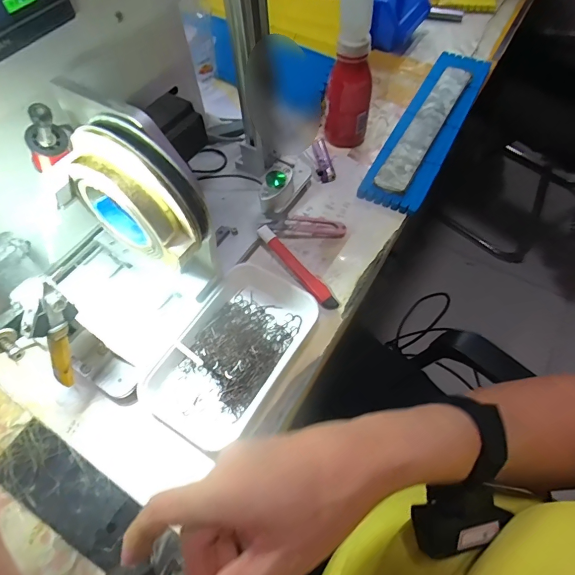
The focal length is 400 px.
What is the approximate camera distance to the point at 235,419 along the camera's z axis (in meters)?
0.365

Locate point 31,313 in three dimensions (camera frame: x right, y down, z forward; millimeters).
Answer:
(-181, 18, 281)

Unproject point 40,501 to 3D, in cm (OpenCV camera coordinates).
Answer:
(-20.7, 18.0, 33.5)

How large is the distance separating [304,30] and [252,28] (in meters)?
0.249

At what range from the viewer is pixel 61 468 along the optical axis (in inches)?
13.67

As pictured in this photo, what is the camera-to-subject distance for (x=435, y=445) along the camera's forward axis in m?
0.264

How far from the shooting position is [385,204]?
0.483m

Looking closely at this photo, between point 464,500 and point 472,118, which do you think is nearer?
point 464,500

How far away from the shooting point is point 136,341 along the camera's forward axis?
388 millimetres

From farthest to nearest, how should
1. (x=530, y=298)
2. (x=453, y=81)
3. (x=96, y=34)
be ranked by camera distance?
(x=530, y=298) → (x=453, y=81) → (x=96, y=34)

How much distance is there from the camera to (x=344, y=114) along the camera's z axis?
502 mm

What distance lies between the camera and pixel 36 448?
0.355 metres

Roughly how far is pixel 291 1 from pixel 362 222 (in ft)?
1.160

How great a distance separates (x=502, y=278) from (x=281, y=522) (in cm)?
129.4

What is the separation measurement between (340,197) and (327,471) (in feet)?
1.126

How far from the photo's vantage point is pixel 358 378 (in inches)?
26.79

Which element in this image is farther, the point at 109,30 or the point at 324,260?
the point at 324,260

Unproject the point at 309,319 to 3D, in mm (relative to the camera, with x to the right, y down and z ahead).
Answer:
(22, 33, 406)

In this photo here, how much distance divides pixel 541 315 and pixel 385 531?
1241 millimetres

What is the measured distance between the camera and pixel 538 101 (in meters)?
0.875

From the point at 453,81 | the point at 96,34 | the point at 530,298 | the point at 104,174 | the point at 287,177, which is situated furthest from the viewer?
the point at 530,298

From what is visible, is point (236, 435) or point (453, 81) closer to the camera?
point (236, 435)

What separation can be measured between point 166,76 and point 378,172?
270 mm
